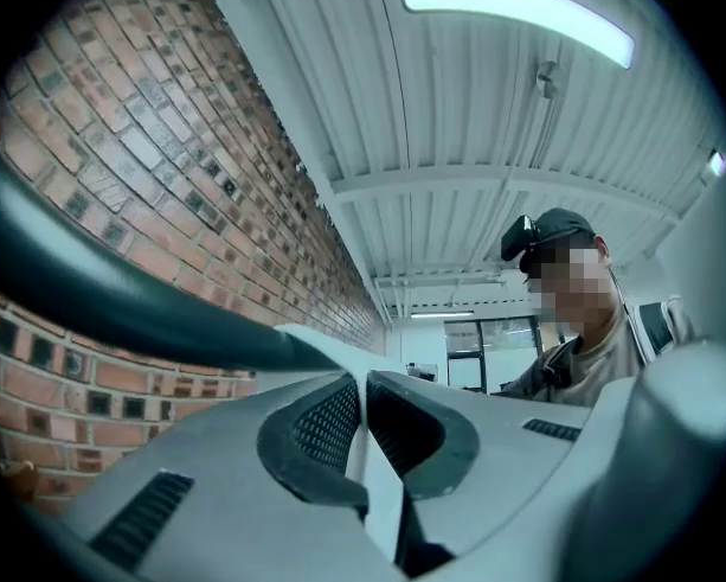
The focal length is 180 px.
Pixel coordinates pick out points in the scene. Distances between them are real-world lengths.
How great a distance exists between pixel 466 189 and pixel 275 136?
4.223 ft

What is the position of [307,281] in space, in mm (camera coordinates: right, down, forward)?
(-276, -46, 859)

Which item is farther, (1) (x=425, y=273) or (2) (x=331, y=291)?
(1) (x=425, y=273)

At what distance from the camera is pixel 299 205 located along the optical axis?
2.577 ft

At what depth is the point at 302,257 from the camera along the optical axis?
2.689ft

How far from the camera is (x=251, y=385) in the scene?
47.8 centimetres

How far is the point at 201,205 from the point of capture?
13.06 inches

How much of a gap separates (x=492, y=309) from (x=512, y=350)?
1.169 m

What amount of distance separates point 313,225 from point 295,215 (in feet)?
0.572

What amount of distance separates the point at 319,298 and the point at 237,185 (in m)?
0.677

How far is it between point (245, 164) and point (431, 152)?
49.37 inches

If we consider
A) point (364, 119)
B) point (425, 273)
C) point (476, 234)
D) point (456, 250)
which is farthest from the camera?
point (425, 273)

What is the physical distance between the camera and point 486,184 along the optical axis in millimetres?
1045

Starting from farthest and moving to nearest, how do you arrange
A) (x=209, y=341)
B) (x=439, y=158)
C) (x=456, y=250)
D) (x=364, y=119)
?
(x=456, y=250) → (x=439, y=158) → (x=364, y=119) → (x=209, y=341)

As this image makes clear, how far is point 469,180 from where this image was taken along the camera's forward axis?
1.054 meters

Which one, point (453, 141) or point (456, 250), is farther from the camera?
point (456, 250)

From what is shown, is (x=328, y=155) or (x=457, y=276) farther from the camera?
(x=457, y=276)

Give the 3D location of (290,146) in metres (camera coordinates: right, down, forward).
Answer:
(-0.346, -0.692, 0.673)

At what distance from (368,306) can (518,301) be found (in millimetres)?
4217

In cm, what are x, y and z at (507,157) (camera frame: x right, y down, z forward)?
(112.2, -102.3, 94.6)

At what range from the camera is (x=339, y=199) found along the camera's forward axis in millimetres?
1336

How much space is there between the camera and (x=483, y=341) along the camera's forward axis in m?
3.854

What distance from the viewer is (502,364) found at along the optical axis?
11.636ft
